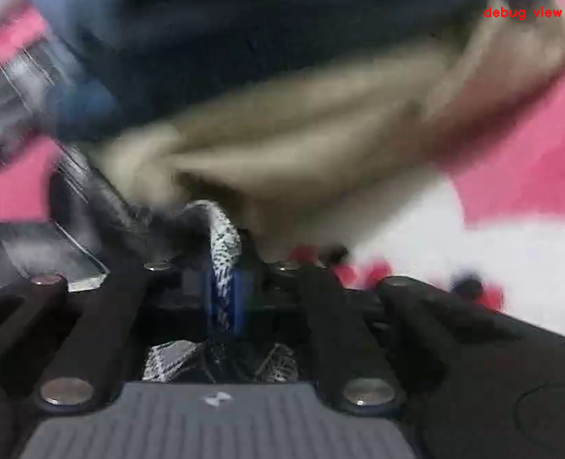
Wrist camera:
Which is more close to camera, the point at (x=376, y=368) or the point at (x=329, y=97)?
point at (x=376, y=368)
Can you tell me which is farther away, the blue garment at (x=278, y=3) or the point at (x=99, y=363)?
blue garment at (x=278, y=3)
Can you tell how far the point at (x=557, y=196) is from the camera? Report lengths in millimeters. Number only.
180
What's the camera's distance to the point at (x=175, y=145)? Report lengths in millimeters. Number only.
172
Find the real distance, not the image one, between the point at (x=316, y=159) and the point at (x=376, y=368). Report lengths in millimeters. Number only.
108
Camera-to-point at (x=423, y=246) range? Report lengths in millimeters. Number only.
185
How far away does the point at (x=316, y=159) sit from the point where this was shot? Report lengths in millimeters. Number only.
169
